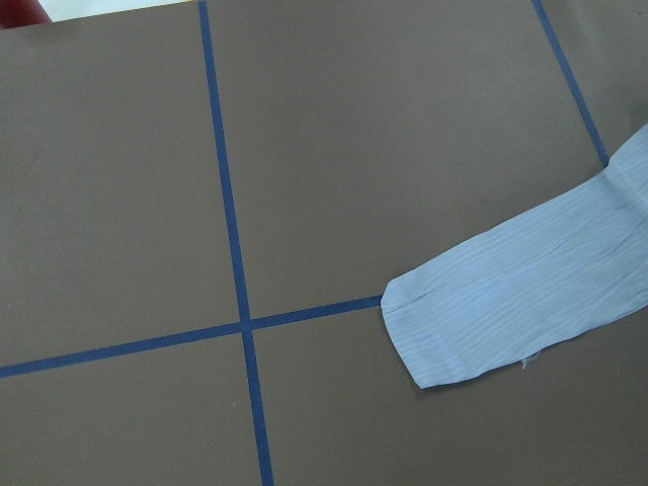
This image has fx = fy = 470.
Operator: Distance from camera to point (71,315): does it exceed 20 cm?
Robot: yes
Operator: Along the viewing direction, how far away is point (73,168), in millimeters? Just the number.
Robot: 497
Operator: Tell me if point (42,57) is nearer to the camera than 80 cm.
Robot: yes
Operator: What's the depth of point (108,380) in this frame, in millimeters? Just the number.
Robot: 431
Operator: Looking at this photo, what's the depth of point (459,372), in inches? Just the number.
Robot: 17.1
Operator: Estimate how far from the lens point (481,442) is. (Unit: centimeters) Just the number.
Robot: 41.7
